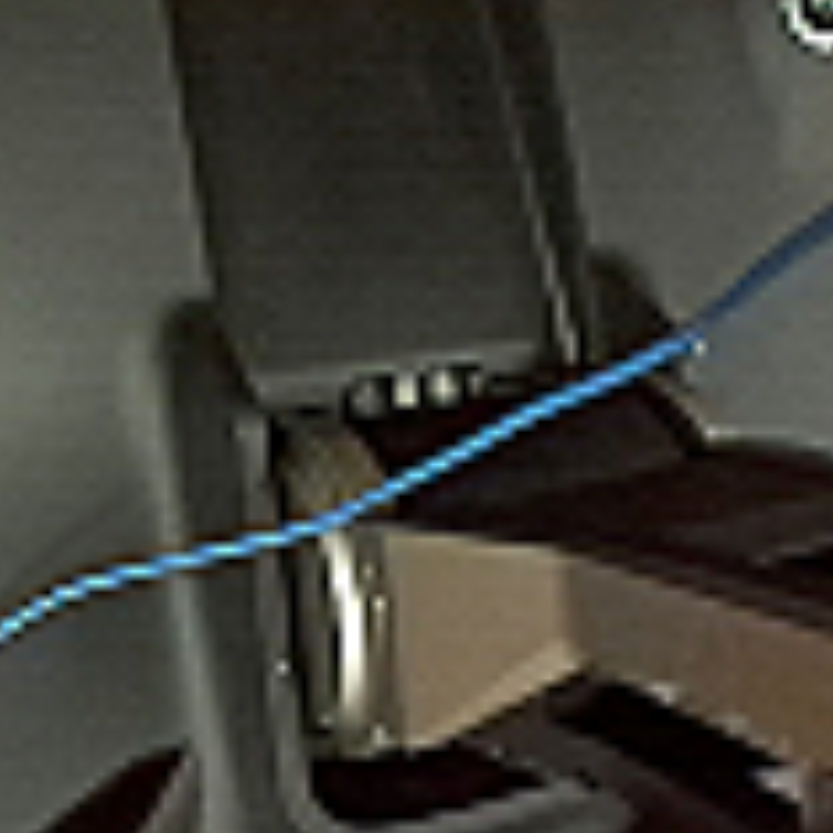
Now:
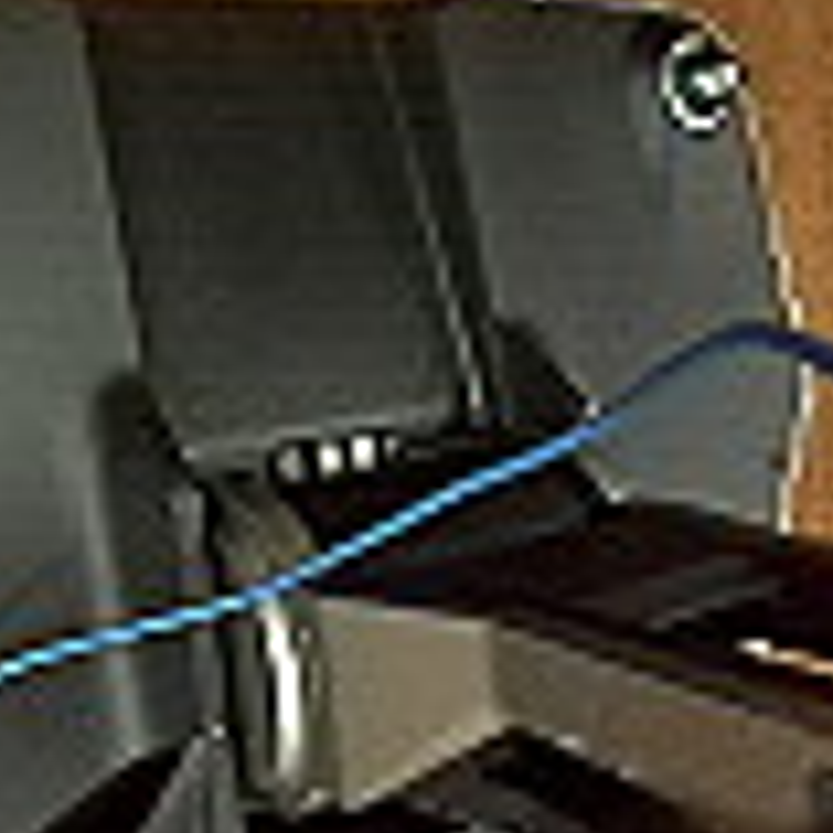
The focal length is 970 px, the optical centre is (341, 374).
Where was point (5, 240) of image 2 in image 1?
[72, 159]
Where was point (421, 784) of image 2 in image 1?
[486, 728]
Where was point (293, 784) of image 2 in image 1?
[356, 722]
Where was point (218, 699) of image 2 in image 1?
[283, 634]
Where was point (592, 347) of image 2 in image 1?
[696, 279]
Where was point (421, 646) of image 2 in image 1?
[489, 578]
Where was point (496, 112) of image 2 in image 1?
[594, 29]
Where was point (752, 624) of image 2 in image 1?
out of view
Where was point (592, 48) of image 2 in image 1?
out of view
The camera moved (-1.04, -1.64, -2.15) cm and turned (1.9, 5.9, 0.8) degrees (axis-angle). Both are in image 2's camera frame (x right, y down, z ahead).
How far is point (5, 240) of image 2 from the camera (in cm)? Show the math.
Same point in image 1: (72, 159)
Lens distortion: small
Corrected for the turn = (72, 159) rotated by (-1.9, -5.9, -0.8) degrees = (-40, 190)
Disparity in y = 190 - 240 = -50 px
Pixels from centre = 190 - 374 = -184 px
Depth = (focal length * move down - pixels from centre * move ahead) / disparity = (970 * (-1.64) - (-184) * (-2.15)) / (-50) = (-1590.8 - 395.6) / (-50) = -1986.4 / (-50) = 39.7 cm
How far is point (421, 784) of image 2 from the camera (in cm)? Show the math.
Same point in image 1: (486, 728)
Lens distortion: small
Corrected for the turn = (486, 728) rotated by (-1.9, -5.9, -0.8) degrees = (391, 760)
Disparity in x = 391 - 421 = -30 px
Pixels from centre = 391 - 341 = 50 px
Depth = (focal length * move right - pixels from centre * move ahead) / disparity = (970 * (-1.04) - 50 * (-2.15)) / (-30) = (-1008.8 - (-107.5)) / (-30) = -901.3 / (-30) = 30.0 cm
